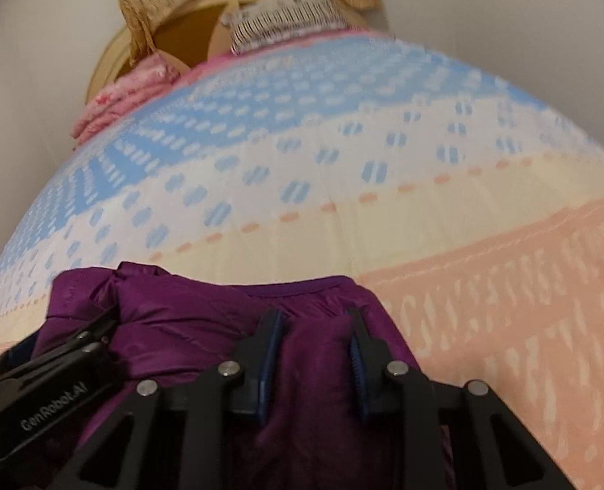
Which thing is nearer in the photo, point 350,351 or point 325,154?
point 350,351

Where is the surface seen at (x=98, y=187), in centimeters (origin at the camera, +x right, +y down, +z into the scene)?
(-36.6, -10.5, 38.2)

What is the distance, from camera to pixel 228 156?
29.6cm

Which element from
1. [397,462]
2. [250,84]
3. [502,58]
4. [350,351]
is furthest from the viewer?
[502,58]

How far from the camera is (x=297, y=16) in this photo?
3.000 feet

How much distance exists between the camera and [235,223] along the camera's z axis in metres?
0.21

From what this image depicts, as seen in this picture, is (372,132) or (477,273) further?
(372,132)

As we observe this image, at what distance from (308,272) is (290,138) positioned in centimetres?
18.1

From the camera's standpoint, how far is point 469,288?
0.424ft

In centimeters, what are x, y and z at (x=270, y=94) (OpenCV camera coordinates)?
(-5.5, -26.3, 42.1)

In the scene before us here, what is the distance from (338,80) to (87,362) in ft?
1.56

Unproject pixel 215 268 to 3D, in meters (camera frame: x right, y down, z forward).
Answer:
(-0.062, 0.017, 0.186)

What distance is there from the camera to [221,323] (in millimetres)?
116

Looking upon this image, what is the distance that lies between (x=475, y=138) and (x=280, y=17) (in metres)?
1.21

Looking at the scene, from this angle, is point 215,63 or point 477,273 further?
point 215,63

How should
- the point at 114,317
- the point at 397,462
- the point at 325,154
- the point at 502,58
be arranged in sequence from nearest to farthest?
the point at 397,462 < the point at 114,317 < the point at 325,154 < the point at 502,58

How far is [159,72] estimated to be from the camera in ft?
2.98

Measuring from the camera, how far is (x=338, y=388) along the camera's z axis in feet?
0.28

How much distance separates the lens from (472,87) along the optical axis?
29.5 centimetres

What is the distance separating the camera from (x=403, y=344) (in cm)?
11.0

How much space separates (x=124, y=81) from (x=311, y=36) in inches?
33.87

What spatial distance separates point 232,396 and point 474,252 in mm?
150

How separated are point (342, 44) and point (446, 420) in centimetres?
89.0
